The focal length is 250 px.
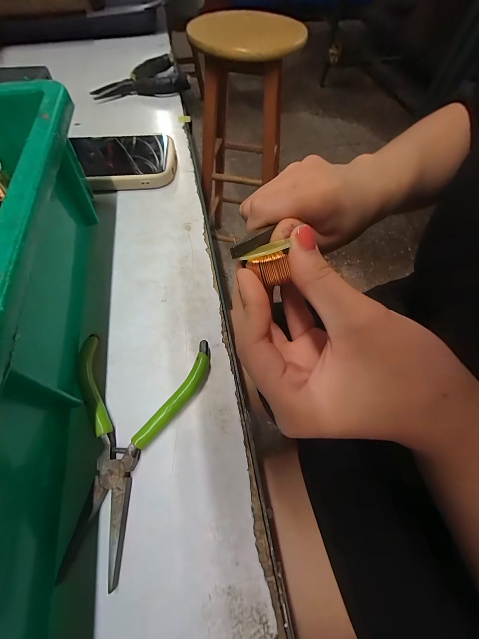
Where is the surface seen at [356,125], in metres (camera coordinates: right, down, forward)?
(0.873, -1.445, 1.984)

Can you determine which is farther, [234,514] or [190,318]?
[190,318]

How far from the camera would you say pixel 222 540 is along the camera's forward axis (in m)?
0.113

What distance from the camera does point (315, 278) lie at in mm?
121

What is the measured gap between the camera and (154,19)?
18.46 inches

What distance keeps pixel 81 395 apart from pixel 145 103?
399mm

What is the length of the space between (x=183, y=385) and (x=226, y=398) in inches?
1.04

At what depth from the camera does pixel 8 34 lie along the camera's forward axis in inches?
17.25

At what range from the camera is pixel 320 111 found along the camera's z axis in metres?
1.984

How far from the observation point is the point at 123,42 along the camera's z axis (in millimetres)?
467

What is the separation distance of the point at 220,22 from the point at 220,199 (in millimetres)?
502

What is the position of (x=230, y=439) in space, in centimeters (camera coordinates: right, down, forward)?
(-0.5, 6.7, 13.5)

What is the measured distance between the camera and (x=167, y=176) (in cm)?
24.8

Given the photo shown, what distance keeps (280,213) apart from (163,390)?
0.130m

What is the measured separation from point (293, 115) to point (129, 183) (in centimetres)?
219.6

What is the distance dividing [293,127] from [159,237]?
202.5 cm

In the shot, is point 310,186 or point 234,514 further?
point 310,186

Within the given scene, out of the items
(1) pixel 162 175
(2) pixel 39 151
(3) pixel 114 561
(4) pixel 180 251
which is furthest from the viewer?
(1) pixel 162 175

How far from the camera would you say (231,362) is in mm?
161

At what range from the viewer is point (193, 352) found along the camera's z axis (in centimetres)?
16.3

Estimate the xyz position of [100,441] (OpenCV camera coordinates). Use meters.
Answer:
(-0.074, 0.065, 0.128)

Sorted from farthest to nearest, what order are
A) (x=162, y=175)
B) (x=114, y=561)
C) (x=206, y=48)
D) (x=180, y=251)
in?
(x=206, y=48), (x=162, y=175), (x=180, y=251), (x=114, y=561)
